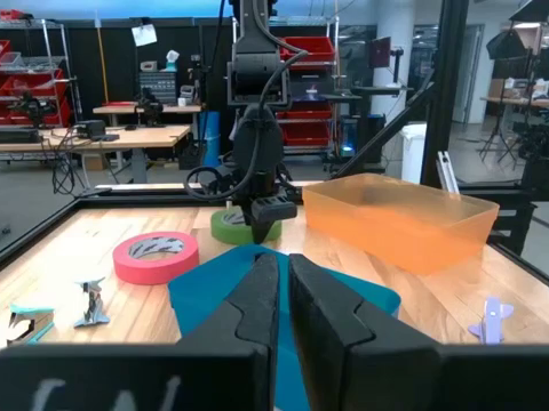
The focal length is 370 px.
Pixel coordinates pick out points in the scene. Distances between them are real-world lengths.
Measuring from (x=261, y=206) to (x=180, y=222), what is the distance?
252 mm

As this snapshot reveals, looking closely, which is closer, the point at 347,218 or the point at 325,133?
the point at 347,218

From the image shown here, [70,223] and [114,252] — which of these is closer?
[114,252]

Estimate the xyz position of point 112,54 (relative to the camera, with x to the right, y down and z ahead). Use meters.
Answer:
(-1.879, -1.757, 4.176)

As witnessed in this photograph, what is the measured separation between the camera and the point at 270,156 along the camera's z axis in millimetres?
458

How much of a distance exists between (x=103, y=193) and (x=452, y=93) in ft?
2.43

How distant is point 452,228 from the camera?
49.3 centimetres

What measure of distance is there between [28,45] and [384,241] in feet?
16.21

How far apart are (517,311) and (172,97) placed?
4.47 meters

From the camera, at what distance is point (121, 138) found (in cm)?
201.9

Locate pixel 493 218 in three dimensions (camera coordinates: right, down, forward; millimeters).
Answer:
(317, 19, 556)

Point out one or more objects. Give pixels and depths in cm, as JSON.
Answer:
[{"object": "roll", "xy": [224, 230], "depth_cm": 58.4}]

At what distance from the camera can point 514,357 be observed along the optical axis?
36 mm

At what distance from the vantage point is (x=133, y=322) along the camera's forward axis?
1.279 feet

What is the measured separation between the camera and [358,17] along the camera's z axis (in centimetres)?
380.4

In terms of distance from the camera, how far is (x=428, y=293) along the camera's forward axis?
1.494 ft

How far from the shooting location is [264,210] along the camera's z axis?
1.552 feet

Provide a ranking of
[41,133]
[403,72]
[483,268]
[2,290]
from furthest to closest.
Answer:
[403,72], [41,133], [483,268], [2,290]
